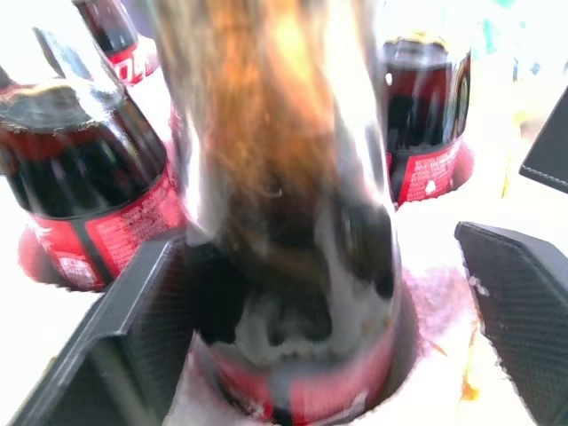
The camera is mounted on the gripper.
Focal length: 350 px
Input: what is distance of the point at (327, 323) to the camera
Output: Maybe 2.8 inches.
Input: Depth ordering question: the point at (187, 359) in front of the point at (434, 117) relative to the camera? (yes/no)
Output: yes
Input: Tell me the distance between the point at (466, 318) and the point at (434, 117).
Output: About 2.9 inches.
